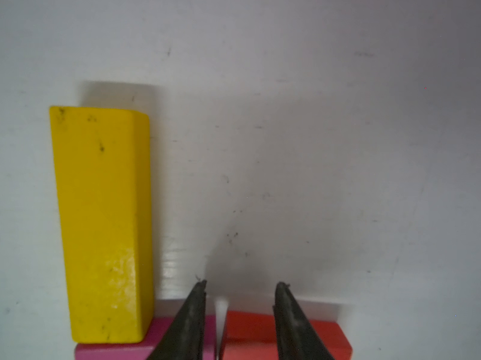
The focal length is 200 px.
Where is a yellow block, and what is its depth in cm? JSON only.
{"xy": [100, 138], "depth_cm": 7.2}
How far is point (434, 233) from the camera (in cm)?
10.1
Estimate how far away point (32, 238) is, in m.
0.088
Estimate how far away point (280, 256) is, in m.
0.099
